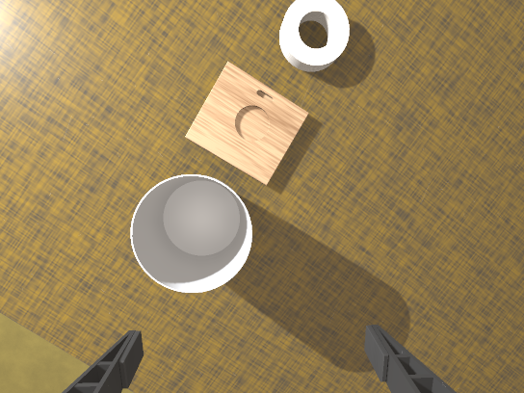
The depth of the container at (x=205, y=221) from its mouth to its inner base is 0.092 meters.
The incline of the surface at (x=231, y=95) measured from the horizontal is 0°.
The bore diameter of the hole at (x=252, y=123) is 0.032 meters.
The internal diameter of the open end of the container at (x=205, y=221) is 0.082 meters.
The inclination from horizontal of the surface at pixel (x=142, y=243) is 89°.
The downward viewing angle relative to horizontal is 83°.
